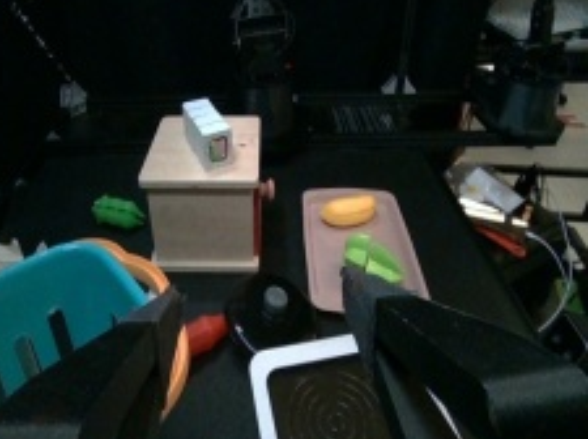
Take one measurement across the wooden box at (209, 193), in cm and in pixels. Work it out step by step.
Physical size: about 13.1 cm
Endpoints: (147, 193), (257, 193)
Apparent size = 257 - 147 = 110 px
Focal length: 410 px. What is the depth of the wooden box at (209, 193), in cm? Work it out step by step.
Depth = focal length * physical size / apparent size = 410 * 13.1 / 110 = 48.8 cm
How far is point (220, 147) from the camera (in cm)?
48.8
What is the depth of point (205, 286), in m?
0.52
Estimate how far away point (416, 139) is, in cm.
75.5
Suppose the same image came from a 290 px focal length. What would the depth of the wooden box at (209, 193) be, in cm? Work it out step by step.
Depth = focal length * physical size / apparent size = 290 * 13.1 / 110 = 34.5 cm
